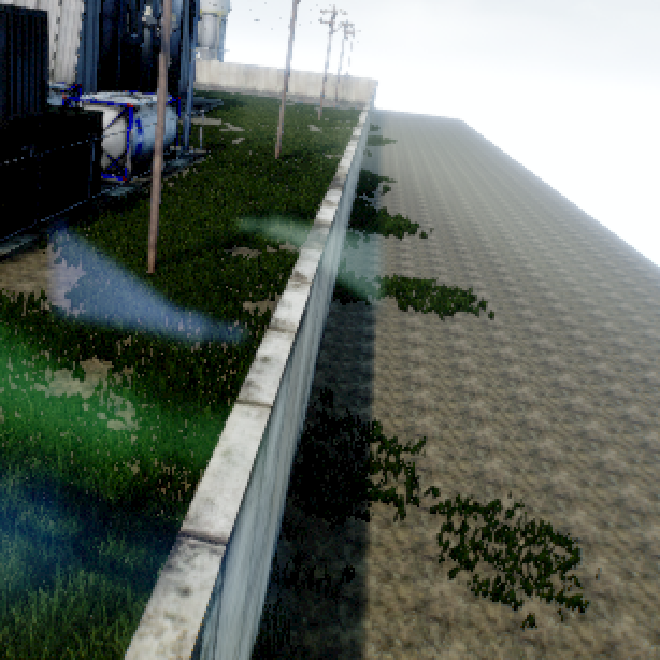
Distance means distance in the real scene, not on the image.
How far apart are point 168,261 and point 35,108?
19.3 ft

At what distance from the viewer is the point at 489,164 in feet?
156

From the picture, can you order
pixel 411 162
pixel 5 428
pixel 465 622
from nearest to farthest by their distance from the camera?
pixel 465 622, pixel 5 428, pixel 411 162

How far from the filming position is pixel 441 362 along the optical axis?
14.9 meters

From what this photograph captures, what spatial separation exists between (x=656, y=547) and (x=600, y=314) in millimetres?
10325

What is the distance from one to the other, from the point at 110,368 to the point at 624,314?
14.4 m

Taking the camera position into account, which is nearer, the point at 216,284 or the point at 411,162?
the point at 216,284

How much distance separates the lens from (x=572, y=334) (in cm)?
1776

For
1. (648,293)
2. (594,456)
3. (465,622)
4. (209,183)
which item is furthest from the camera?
(209,183)

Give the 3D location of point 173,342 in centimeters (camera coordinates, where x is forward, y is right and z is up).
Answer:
(1287, -302, -22)

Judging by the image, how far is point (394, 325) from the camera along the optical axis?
16446mm

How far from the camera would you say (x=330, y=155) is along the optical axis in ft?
138

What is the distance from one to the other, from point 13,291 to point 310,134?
125 feet

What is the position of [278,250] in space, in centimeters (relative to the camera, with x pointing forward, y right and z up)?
(2018, -159, 240)

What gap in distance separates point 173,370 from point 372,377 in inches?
161

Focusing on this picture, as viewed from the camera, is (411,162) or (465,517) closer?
(465,517)

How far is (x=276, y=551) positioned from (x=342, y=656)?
134 centimetres

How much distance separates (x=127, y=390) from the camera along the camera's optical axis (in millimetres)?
11035

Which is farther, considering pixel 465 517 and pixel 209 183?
pixel 209 183

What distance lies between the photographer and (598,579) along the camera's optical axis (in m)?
9.36

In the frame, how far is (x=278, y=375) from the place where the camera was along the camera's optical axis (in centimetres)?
448

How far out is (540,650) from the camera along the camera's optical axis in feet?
26.5

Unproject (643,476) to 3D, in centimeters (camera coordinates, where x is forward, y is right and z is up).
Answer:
(1193, 489, -225)
